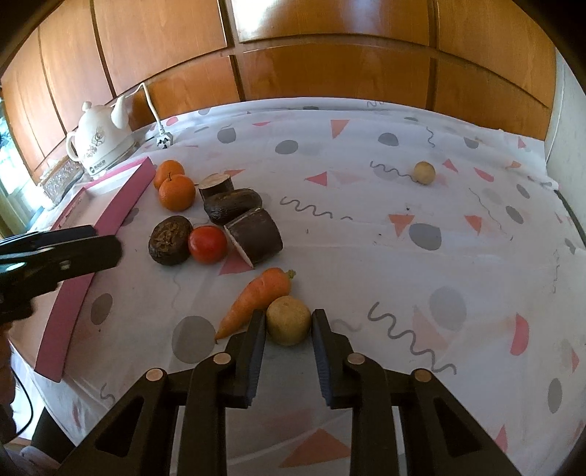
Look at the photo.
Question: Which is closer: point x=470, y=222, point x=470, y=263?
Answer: Point x=470, y=263

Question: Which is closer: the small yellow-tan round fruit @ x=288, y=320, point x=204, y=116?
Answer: The small yellow-tan round fruit @ x=288, y=320

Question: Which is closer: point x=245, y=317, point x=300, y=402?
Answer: Point x=300, y=402

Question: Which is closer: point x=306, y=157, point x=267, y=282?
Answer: Point x=267, y=282

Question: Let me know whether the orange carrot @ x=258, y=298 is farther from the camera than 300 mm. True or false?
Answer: False

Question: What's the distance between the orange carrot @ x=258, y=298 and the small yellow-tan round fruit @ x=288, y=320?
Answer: 26 mm

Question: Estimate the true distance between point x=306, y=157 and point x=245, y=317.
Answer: 203 mm

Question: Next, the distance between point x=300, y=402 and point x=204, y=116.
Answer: 501 mm

